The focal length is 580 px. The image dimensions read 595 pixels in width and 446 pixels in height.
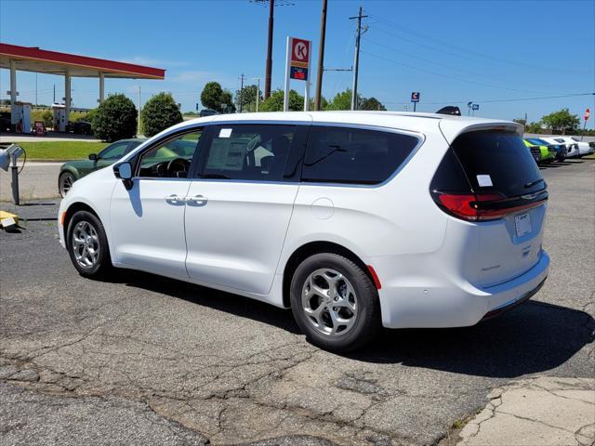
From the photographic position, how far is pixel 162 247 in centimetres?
540

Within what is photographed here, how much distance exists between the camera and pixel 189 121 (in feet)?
17.5

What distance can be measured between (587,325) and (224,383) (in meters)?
3.35

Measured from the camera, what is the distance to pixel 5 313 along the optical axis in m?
5.08

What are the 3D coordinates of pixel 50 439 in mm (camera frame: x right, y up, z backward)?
(-1307, -1144, -3084)

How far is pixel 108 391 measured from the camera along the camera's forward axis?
3.66 m

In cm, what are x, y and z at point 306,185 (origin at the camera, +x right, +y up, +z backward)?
(7, 29, -446)

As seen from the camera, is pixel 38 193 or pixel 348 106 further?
pixel 348 106

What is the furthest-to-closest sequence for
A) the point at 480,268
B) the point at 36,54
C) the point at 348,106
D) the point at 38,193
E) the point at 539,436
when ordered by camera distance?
the point at 348,106
the point at 36,54
the point at 38,193
the point at 480,268
the point at 539,436

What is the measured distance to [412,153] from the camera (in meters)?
4.06

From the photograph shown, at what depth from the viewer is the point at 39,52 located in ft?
127

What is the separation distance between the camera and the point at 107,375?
12.8 feet

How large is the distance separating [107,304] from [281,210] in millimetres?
2048

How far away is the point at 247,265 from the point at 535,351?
236 cm

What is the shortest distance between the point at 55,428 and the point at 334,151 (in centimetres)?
263

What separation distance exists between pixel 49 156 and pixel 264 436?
24.8 meters

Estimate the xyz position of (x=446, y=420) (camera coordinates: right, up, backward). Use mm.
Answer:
(874, -1157, -3412)

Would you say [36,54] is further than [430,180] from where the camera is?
Yes

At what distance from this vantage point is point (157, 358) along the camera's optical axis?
4199 millimetres

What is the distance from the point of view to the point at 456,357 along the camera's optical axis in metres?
4.39

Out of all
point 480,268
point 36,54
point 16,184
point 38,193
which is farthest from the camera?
point 36,54

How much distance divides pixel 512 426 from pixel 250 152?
2832 millimetres

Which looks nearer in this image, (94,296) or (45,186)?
(94,296)
